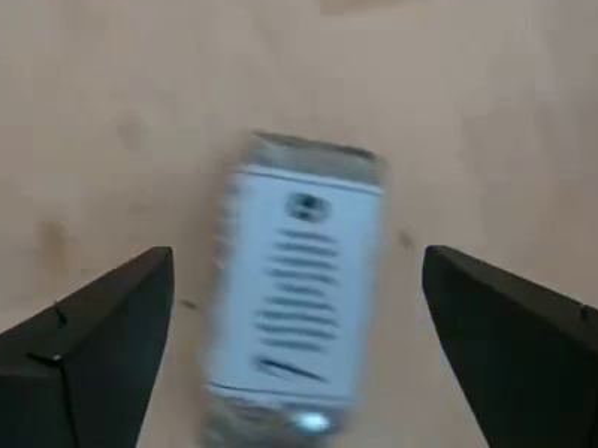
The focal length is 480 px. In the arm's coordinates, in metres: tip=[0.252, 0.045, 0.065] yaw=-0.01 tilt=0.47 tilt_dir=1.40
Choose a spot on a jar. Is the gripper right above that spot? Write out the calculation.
Jar: pixel (292, 282)
Where the gripper would land: (279, 257)
Gap right in the picture ~ 0.004 m
Gap up in the picture ~ -0.007 m
Picture right, in the arm's axes = (cos(yaw), sin(yaw)) = (cos(-0.01), sin(-0.01)) = (1.000, -0.010)
Picture up, in the arm's axes = (-sin(yaw), cos(yaw)) = (0.010, 1.000)
Move = gap right * picture right + gap up * picture up = 0.004 * (1.000, -0.010) + (-0.007) * (0.010, 1.000) = (0.004, -0.007) m
New position = tip + move = (0.252, 0.045) + (0.004, -0.007) = (0.256, 0.038) m
Distance to move = sqrt(0.004**2 + (-0.007)**2) = 0.008 m
Lined up (within 0.02 m)? 0.008 < 0.02, so yes
